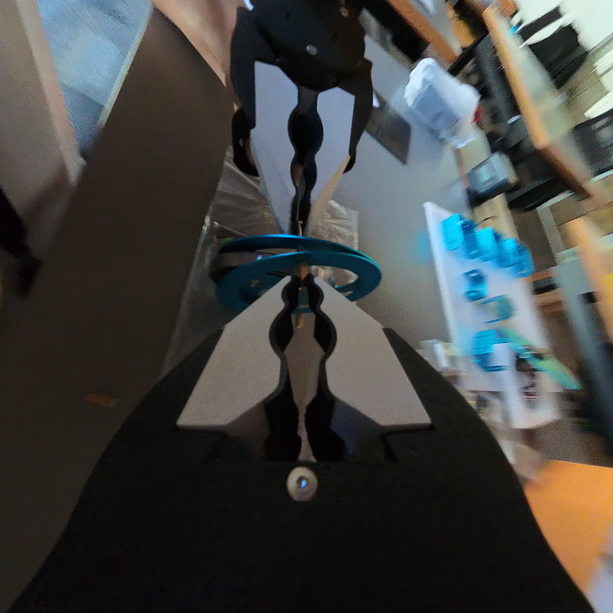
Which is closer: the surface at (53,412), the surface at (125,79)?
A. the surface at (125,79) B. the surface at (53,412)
B
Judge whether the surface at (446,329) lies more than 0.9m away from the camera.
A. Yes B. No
B
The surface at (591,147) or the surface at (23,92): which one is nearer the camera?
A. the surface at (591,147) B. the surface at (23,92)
B
